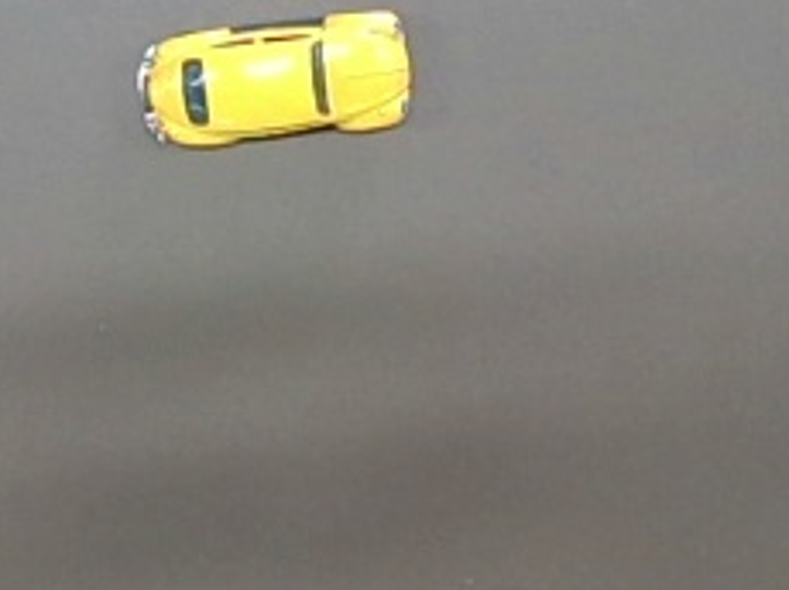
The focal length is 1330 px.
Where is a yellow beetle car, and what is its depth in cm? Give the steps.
Pixel: (221, 87)
Edge pixels: (142, 93), (408, 67)
Span in the image = √((408 - 142)² + (93 - 67)²) = 267 px
Real span ≈ 10.8 cm
Distance from the camera = focal length · real span / span in the image = 1330 · 10.8 / 267 = 53.8 cm
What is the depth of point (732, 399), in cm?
58.7
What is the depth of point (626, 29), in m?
0.55
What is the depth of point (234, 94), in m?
0.52
